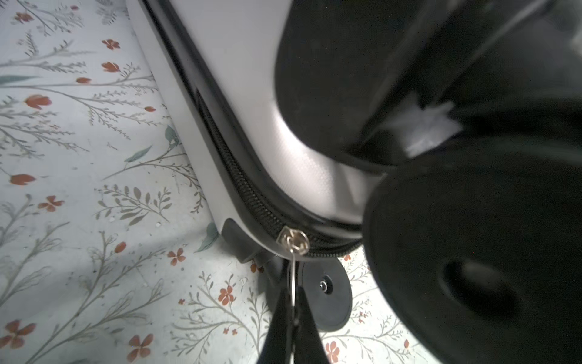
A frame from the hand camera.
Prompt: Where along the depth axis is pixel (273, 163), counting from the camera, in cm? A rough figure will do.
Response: 8 centimeters

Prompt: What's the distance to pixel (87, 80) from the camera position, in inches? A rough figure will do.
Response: 8 inches

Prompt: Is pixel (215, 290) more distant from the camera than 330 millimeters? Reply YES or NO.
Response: NO

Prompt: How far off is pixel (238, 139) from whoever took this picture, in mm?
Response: 87 millimeters

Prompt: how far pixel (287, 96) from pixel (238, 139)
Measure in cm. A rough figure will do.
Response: 3 centimeters

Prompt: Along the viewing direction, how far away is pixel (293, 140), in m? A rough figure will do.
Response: 0.07 meters

